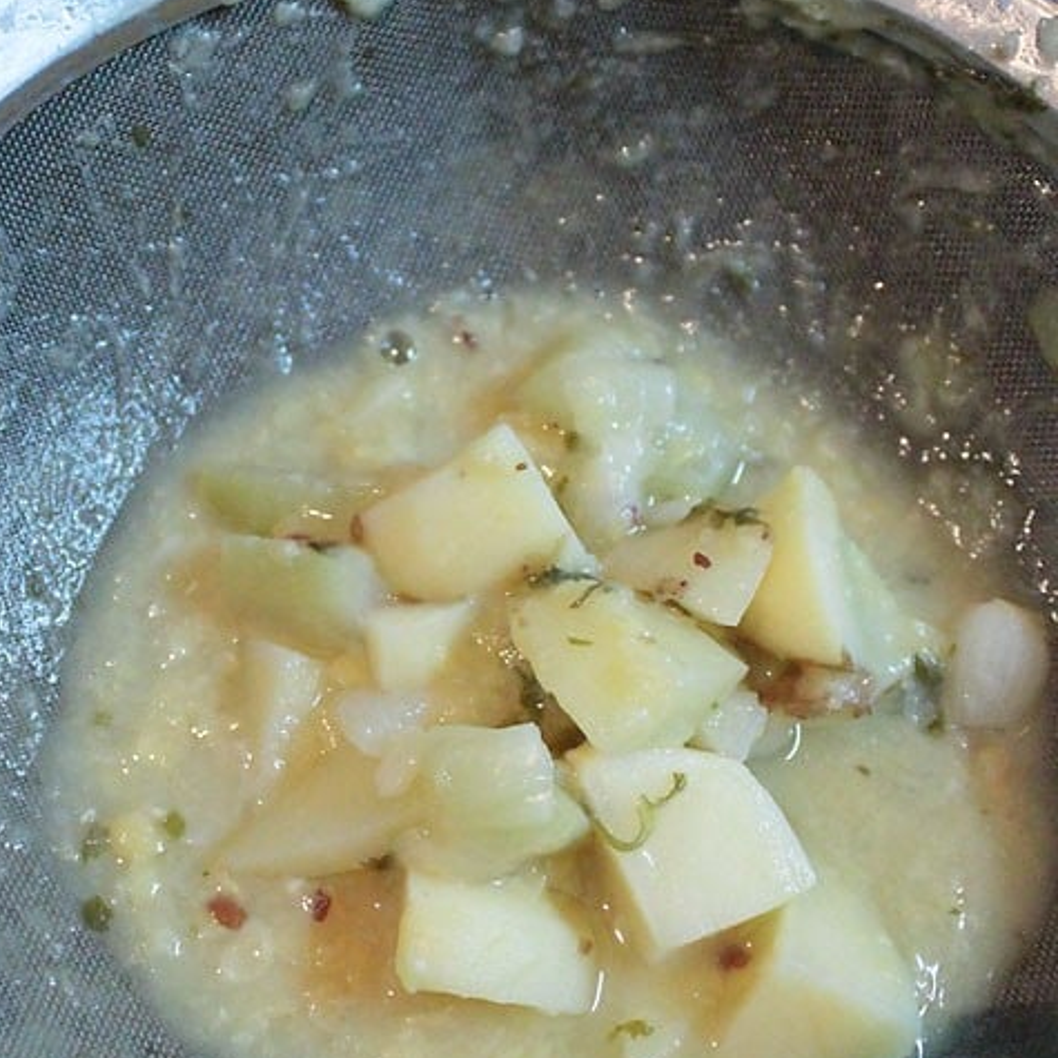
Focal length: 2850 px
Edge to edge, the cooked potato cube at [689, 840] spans 2.2 cm.
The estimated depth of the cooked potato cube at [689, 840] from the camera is 33.4 cm.
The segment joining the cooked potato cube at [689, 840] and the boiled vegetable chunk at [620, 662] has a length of 2.3 cm.
